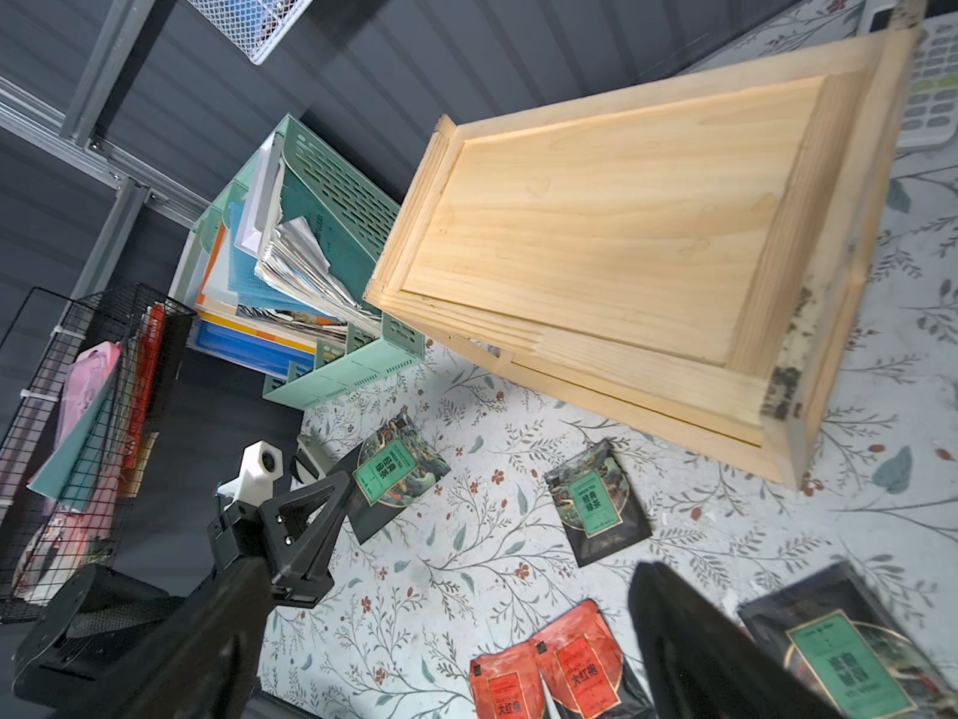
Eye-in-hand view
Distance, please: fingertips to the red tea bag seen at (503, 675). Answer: ~0.396 meters
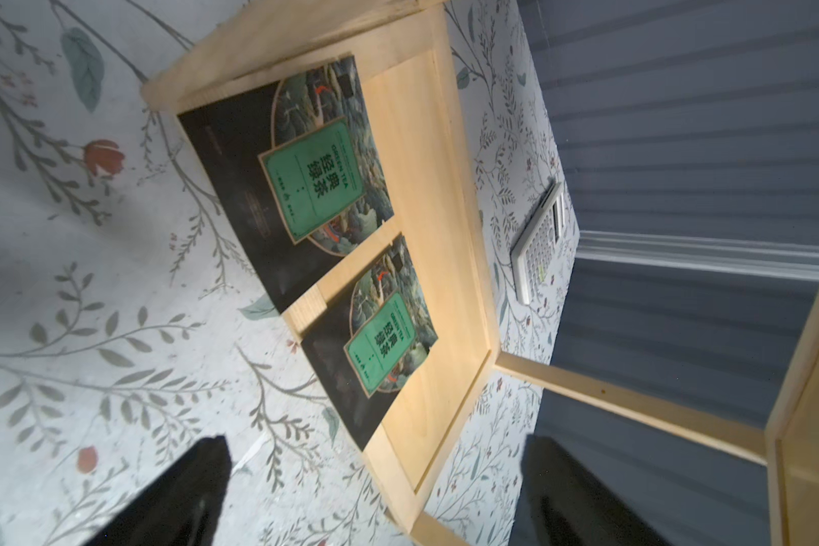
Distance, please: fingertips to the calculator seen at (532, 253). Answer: ~0.383 meters
